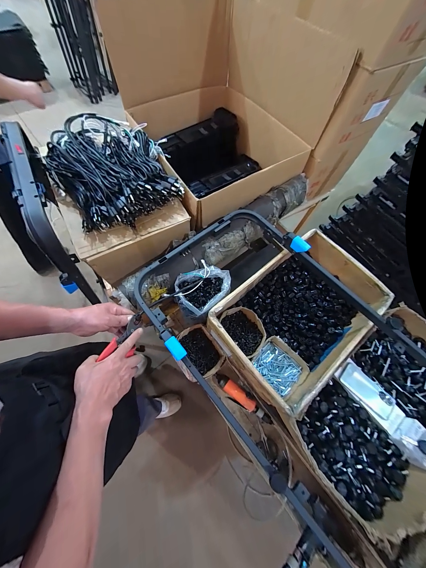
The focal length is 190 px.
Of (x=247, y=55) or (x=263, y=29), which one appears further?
(x=247, y=55)

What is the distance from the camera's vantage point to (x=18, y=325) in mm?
385

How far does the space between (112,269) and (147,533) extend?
1062 mm

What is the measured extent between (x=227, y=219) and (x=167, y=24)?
2.651ft

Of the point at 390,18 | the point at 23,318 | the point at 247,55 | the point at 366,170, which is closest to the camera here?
the point at 23,318

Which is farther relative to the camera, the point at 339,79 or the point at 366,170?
the point at 366,170

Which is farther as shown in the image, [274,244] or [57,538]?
[274,244]

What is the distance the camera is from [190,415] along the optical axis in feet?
3.98

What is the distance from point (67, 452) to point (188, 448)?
115.6 centimetres

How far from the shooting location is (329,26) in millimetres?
564

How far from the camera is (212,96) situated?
3.105 ft

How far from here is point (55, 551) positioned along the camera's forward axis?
240 mm

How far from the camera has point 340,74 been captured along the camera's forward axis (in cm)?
59.1

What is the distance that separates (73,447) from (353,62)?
112.1 cm

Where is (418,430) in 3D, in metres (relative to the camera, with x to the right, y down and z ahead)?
(0.589, 0.420, 0.559)

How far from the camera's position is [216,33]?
76.2cm

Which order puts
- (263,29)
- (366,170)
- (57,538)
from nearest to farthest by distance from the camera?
1. (57,538)
2. (263,29)
3. (366,170)

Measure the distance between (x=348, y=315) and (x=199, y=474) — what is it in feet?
3.86

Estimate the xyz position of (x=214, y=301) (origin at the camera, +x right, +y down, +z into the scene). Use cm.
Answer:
(0.5, 5.5, 60.8)

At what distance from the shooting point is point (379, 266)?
57.59 inches

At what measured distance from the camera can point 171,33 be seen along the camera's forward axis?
765mm

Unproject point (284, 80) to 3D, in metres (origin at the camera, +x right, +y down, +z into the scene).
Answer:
(0.289, -0.817, 0.783)

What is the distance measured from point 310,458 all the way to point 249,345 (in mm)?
312
